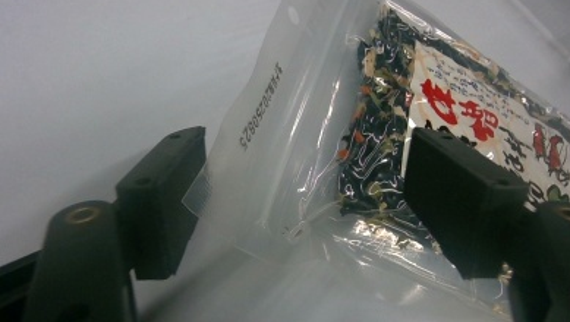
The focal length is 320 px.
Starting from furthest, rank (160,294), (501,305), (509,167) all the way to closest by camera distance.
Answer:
(509,167), (501,305), (160,294)

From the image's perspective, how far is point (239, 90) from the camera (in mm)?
134

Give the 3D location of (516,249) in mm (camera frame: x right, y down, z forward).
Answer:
(49, 19, 66)

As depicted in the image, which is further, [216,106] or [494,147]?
[494,147]

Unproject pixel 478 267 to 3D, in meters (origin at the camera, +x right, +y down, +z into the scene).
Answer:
(0.046, 0.025, 0.075)

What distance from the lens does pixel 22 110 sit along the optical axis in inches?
3.89

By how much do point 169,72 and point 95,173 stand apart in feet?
0.161

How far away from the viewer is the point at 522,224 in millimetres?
68

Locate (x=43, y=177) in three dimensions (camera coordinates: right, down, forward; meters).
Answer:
(-0.071, 0.005, 0.093)

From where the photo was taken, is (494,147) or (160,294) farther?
(494,147)

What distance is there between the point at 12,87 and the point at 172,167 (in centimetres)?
7.0

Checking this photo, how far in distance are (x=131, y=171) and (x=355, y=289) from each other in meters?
0.081

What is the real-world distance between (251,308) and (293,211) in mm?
33

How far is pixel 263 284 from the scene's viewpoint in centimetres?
10.3

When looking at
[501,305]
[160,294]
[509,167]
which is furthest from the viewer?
[509,167]

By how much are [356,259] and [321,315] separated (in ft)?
0.073

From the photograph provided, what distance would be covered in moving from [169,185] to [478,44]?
0.872ft

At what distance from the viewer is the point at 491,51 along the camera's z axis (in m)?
0.248

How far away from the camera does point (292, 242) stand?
0.323 ft

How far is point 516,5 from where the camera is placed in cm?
30.9

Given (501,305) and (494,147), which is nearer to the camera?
(501,305)

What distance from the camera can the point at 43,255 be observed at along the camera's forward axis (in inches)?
2.25

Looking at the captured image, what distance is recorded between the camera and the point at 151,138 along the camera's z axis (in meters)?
0.111
